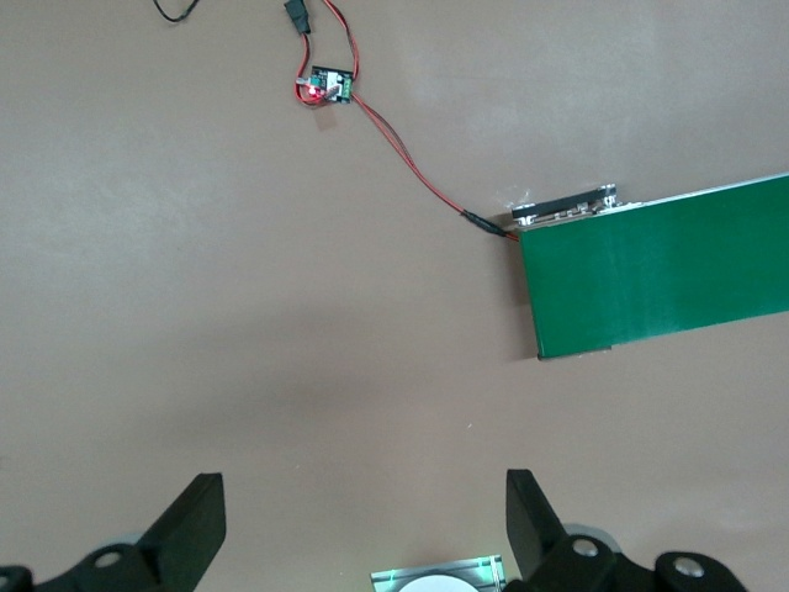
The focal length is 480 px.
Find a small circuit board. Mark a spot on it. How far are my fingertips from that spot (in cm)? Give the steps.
Where the fingertips would meet: at (368, 482), depth ≈ 16.4 cm
Small circuit board: at (329, 83), depth ≈ 55.1 cm
Ahead = object depth − fingertip depth = 55.1 − 16.4 = 38.7 cm
Right of the fingertips ≈ -6.9 cm
Down from the fingertips ≈ -31.5 cm
Distance = √(ahead² + right² + down²) = √(38.7² + (-6.9)² + (-31.5)²) = 50.4 cm
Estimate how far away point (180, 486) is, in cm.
69.0
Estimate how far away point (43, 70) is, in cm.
57.2
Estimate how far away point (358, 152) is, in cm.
57.6
